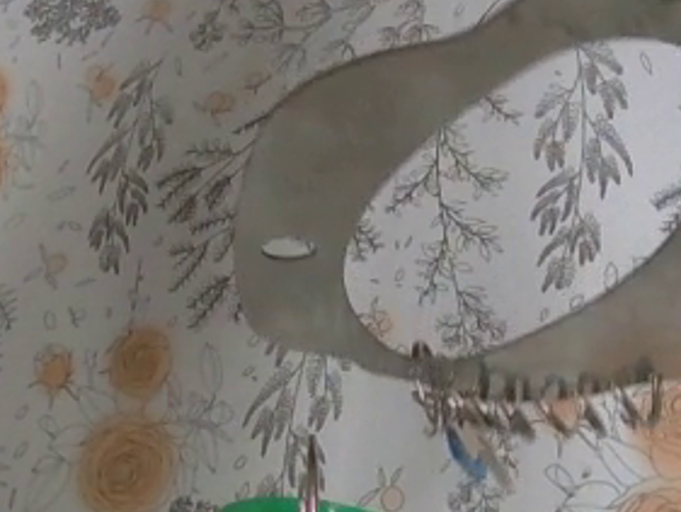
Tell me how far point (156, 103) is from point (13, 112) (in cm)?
7.6

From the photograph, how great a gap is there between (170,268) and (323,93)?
0.282 m

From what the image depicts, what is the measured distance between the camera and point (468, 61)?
0.352ft

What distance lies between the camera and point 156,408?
364 mm

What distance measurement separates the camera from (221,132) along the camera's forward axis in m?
0.409

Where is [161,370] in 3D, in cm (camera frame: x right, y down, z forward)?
(-7.1, 4.5, 37.1)

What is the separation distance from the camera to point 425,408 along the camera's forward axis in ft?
1.101

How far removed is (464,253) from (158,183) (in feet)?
0.452

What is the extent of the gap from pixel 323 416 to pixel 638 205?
138 millimetres

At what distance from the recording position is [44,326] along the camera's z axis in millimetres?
392

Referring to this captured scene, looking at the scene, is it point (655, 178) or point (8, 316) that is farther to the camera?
point (8, 316)

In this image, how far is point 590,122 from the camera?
366 mm

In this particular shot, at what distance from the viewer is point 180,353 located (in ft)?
1.218

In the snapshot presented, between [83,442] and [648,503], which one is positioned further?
[83,442]

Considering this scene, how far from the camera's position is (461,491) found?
0.323 meters

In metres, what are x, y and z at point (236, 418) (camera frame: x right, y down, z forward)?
(-0.039, 0.061, 0.354)

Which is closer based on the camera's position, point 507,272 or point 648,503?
point 648,503
